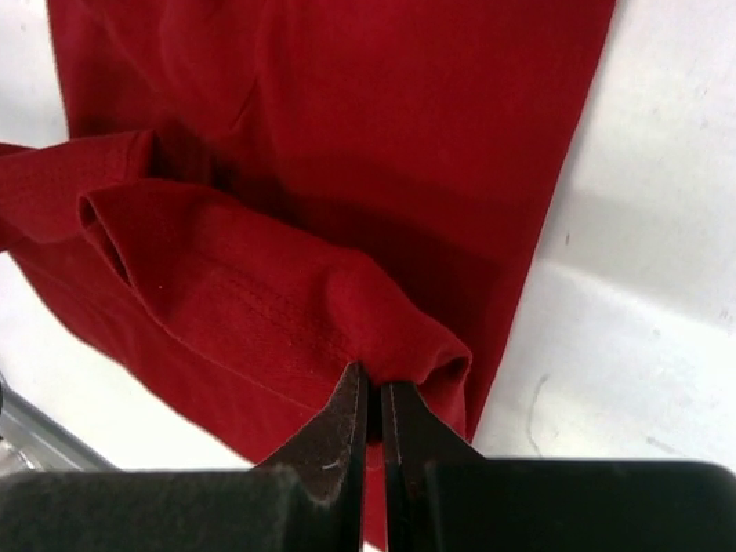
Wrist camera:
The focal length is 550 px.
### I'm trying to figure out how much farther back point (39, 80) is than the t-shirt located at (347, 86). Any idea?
96mm more distance.

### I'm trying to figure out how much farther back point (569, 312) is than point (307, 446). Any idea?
96mm more distance.

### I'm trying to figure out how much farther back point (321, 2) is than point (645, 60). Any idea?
34mm more distance.

